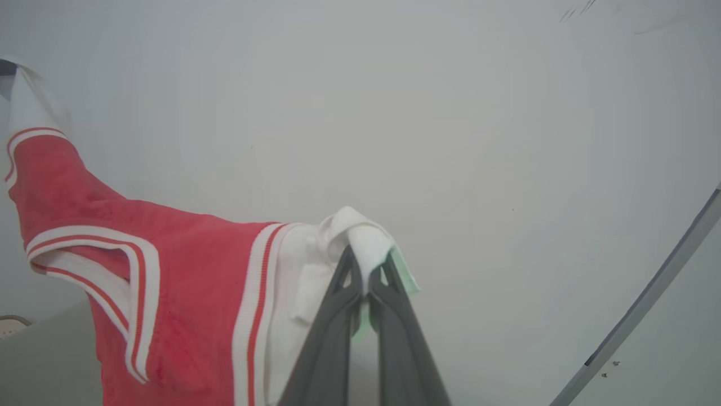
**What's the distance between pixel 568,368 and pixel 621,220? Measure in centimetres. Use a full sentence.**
The segment joining pixel 568,368 and pixel 621,220 has a length of 30.2 cm.

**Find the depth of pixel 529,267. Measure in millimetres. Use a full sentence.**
Pixel 529,267 appears at a camera distance of 462 mm.

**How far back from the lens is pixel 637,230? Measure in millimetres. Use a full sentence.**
Measured from the camera, pixel 637,230 is 393 mm away.

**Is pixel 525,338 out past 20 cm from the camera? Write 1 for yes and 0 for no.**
1

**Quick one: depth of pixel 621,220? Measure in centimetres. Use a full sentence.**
The camera sees pixel 621,220 at a depth of 39.4 cm.

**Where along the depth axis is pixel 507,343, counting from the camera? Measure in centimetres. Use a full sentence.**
The range from the camera to pixel 507,343 is 52.3 cm.

